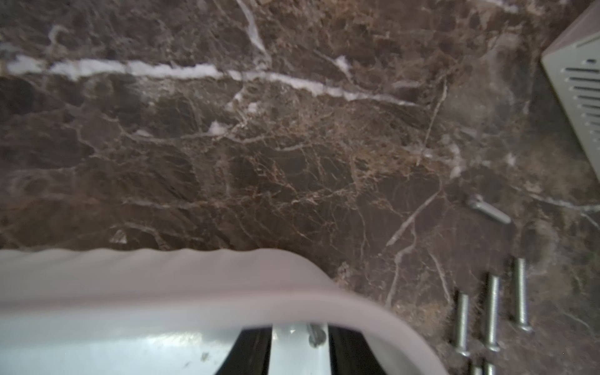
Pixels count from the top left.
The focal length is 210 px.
left or right from the gripper to the table screw seen at x=519, y=266: right
the table screw seen at x=519, y=266 approach depth from the gripper tips (mm): 40
